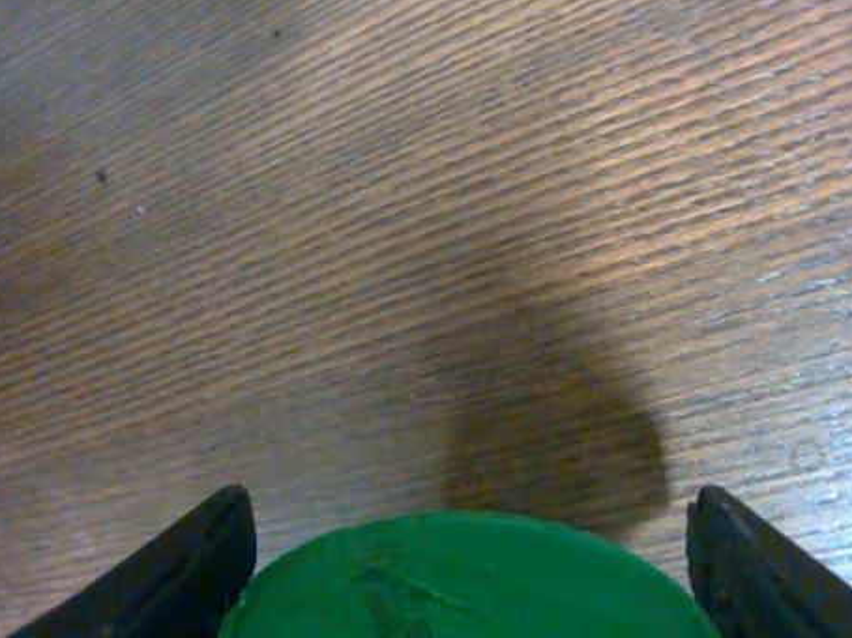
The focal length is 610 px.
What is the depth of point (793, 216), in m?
0.098
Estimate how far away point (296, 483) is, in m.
0.124
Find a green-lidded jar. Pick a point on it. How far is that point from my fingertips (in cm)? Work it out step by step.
Where the fingertips would meet: pixel (463, 522), depth ≈ 9.5 cm
Green-lidded jar: pixel (442, 573), depth ≈ 7.1 cm
Ahead = object depth - fingertip depth = 7.1 - 9.5 = -2.4 cm
Right of the fingertips ≈ -0.2 cm
Down from the fingertips ≈ -0.3 cm
Straight-line distance = √(ahead² + right² + down²) = √((-2.4)² + (-0.2)² + (-0.3)²) = 2.4 cm
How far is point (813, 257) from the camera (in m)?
0.098
